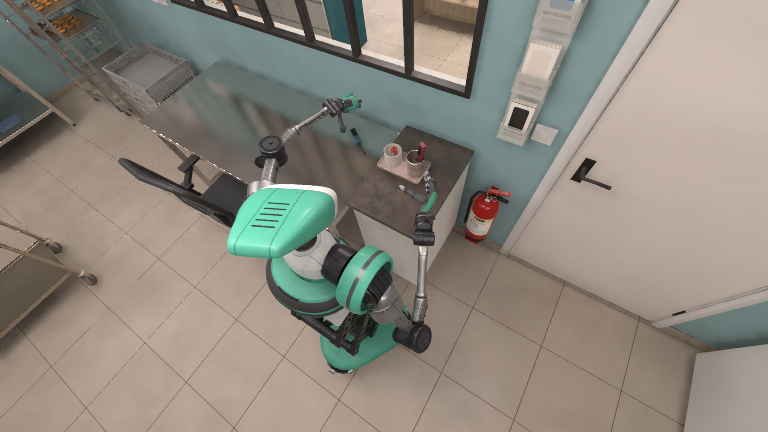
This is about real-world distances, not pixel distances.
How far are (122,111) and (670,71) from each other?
14.814ft

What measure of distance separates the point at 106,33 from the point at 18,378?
318.0cm

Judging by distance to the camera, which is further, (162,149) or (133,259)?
(162,149)

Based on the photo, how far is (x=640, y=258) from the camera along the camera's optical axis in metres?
1.548

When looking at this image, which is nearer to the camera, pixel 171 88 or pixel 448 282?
pixel 448 282

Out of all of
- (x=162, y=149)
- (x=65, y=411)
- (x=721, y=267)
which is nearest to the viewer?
(x=721, y=267)

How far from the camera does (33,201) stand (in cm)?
287.3

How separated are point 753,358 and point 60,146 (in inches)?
219.46

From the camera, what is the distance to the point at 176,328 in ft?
7.107

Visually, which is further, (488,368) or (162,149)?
(162,149)

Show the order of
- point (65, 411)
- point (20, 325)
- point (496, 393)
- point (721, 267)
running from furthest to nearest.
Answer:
point (20, 325)
point (65, 411)
point (496, 393)
point (721, 267)

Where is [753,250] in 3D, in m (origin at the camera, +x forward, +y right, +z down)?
(1.190, 1.423, 0.133)

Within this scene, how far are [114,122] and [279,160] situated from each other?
11.166 ft

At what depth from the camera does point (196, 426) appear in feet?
6.108

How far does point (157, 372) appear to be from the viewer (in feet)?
6.671

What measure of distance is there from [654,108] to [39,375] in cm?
367.4

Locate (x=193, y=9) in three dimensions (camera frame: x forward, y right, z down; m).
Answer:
(1.956, -1.206, -1.307)

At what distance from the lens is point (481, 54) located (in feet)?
3.834

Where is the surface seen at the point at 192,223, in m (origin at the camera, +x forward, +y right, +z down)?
(2.593, -1.606, 0.063)

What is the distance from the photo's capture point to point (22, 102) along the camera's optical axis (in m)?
3.235

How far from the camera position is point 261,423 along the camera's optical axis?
184.0 centimetres

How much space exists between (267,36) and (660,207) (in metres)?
2.126

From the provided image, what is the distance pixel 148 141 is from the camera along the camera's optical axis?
3136mm
